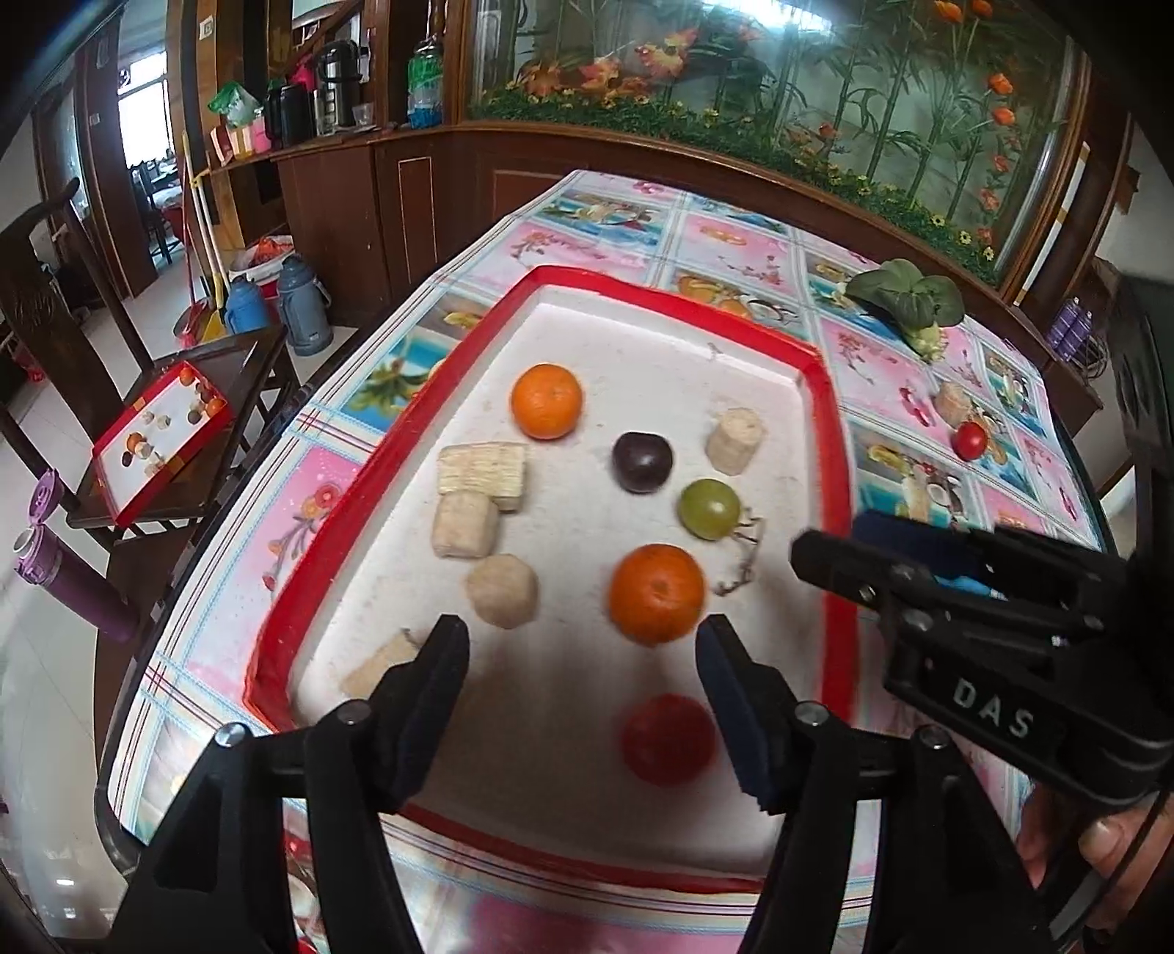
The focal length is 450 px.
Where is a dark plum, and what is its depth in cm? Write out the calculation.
Position in the image: (643, 461)
Endpoints: (610, 463), (673, 463)
Apparent span = 673 - 610 = 63 px
Actual span: about 2.7 cm
Depth = focal length * actual span / apparent span = 450 * 2.7 / 63 = 19.3 cm
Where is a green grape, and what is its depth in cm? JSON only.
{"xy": [709, 508], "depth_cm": 18.1}
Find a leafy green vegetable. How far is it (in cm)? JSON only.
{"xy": [910, 298], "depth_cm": 33.0}
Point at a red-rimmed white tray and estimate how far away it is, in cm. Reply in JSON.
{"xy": [833, 470], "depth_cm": 20.4}
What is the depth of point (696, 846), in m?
0.12
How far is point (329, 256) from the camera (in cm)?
116.9
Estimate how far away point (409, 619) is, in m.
0.16
